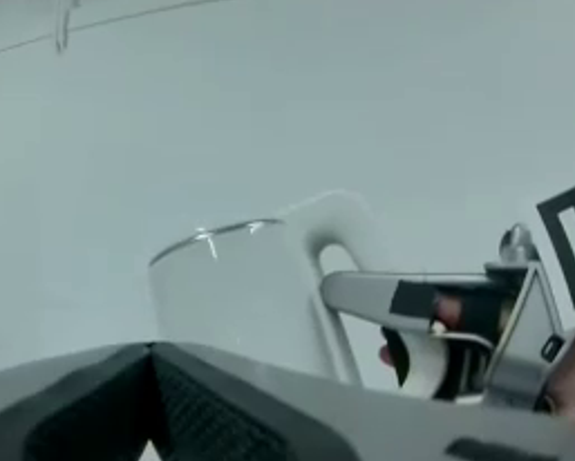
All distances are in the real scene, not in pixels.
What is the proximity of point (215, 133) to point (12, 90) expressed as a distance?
2.867ft

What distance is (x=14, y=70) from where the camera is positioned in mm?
958

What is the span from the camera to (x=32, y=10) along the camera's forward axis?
0.990m

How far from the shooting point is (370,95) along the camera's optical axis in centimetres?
118.5

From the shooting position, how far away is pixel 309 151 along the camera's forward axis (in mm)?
1124

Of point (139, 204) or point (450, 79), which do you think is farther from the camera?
point (450, 79)

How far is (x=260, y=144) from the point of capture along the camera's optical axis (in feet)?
3.604

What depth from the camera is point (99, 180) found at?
3.251 ft

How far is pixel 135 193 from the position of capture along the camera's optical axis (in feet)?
3.314

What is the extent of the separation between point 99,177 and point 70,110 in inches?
12.01

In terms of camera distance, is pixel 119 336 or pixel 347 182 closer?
pixel 119 336

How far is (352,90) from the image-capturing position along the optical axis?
1.174 meters

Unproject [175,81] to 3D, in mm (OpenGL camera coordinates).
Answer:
(-365, 527, -1070)

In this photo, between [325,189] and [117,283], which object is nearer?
[117,283]

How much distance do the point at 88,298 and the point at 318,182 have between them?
835 mm

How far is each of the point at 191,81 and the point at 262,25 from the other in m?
0.357

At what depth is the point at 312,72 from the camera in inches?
45.53

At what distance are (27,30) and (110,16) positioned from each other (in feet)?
1.328

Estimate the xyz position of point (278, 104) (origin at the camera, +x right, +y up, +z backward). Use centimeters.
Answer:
(-1.3, 42.2, -112.3)

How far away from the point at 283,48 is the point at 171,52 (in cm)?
41.2

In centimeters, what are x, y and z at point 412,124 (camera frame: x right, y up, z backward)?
(44.9, 35.1, -120.3)
